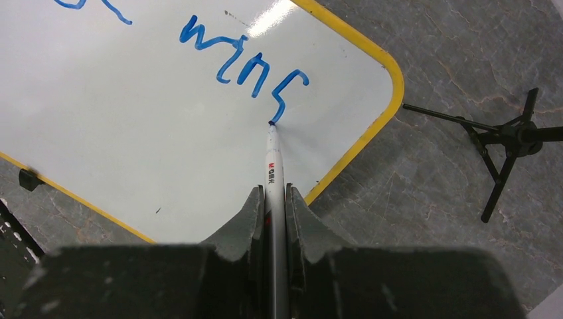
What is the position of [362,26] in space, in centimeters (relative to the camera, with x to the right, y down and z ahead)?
(10.3, -16.7, 35.6)

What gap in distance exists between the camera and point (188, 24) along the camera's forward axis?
165 millimetres

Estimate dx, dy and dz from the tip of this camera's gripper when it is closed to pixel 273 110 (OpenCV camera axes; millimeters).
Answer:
(-3, -48, 30)

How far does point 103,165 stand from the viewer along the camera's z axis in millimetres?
256

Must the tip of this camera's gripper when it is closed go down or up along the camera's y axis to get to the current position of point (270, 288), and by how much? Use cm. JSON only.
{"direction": "down", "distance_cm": 2.3}

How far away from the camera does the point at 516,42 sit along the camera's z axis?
37.9 centimetres

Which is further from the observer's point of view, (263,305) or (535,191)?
(535,191)

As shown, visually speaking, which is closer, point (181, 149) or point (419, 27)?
point (181, 149)

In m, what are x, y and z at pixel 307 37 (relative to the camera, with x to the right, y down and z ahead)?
(0.015, -0.066, 0.153)

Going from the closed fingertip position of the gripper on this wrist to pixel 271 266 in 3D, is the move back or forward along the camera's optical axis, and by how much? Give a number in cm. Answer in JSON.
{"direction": "back", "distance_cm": 5.4}

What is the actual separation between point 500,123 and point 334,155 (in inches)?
12.89

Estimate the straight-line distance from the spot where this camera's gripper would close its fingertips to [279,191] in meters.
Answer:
0.015

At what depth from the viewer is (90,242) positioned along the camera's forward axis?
0.322 metres

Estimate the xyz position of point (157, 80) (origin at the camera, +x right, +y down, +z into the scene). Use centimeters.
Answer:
(-8.3, -5.4, 19.2)

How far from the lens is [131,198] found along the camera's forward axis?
0.886 ft

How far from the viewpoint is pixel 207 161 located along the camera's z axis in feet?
0.714

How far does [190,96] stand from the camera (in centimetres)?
19.1

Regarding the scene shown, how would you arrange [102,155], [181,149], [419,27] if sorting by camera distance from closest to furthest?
[181,149] < [102,155] < [419,27]

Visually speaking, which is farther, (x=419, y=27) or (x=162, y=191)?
(x=419, y=27)

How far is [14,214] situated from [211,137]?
27.8 centimetres

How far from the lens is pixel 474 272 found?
32 mm

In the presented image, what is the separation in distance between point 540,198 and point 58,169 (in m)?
0.581

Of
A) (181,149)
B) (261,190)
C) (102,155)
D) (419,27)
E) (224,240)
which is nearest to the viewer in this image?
(224,240)

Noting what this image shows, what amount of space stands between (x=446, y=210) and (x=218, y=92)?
0.335 m

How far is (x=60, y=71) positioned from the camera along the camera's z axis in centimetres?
21.0

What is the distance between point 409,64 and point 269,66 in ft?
0.884

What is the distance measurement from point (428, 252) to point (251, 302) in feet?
0.165
